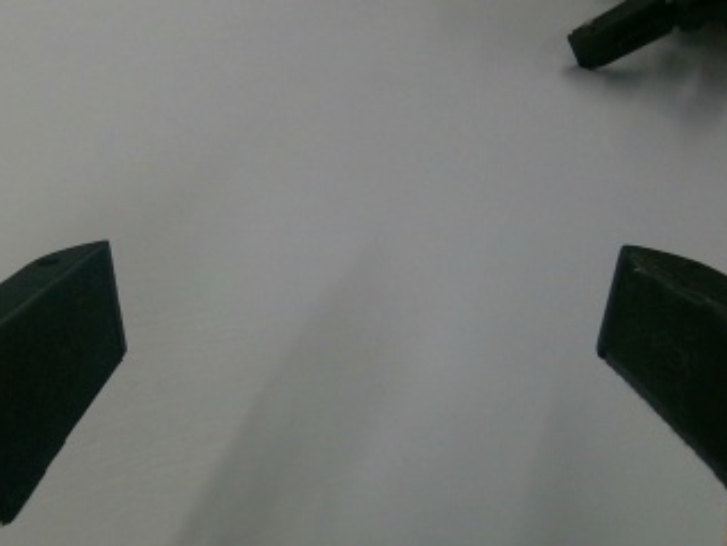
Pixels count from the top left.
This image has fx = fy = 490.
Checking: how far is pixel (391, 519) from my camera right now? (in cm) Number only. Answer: 15.2
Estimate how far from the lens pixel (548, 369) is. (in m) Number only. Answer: 0.181
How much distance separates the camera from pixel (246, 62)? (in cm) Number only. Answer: 24.1
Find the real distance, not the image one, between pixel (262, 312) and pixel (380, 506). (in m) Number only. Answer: 0.076
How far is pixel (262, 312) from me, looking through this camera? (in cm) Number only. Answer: 17.9
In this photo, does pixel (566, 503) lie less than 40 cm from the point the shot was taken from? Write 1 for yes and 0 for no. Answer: 1
